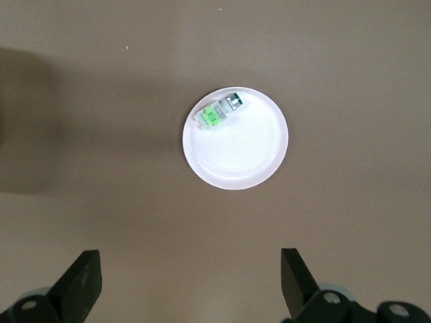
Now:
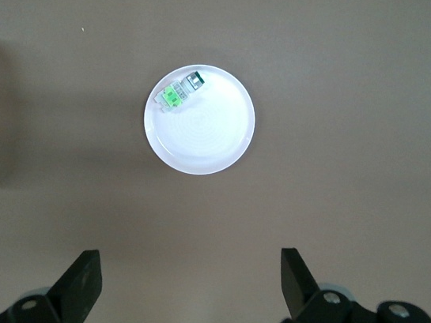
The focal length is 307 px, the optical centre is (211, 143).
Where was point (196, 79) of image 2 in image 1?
[235, 100]
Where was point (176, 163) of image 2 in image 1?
[211, 179]
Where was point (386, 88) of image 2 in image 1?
[413, 113]
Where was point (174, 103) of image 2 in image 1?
[213, 123]
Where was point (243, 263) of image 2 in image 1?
[267, 272]
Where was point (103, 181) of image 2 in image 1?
[138, 192]
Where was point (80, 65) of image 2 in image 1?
[122, 82]
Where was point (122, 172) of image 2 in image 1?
[157, 185]
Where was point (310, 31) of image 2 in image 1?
[345, 58]
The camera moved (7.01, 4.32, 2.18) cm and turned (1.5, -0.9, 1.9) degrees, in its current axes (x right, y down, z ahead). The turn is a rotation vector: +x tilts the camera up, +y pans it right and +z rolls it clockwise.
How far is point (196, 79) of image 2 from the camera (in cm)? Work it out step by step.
Same point in image 1: (235, 100)
Lens distortion: small
Corrected for the turn = (235, 100) rotated by (-1.5, 0.9, -1.9) degrees = (238, 107)
Disparity in x = 238 - 196 = 42 px
Pixels from centre = 238 - 211 = 27 px
Depth = (focal length * move right - pixels from centre * move ahead) / disparity = (307 * 7.01 - 27 * 2.18) / 42 = (2152.07 - 58.86) / 42 = 2093.21 / 42 = 49.8 cm
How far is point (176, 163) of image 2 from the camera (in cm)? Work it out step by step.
Same point in image 1: (211, 179)
Lens distortion: small
Corrected for the turn = (211, 179) rotated by (-1.5, 0.9, -1.9) degrees = (217, 187)
Disparity in x = 217 - 176 = 41 px
Pixels from centre = 217 - 211 = 6 px
Depth = (focal length * move right - pixels from centre * move ahead) / disparity = (307 * 7.01 - 6 * 2.18) / 41 = (2152.07 - 13.08) / 41 = 2138.99 / 41 = 52.2 cm
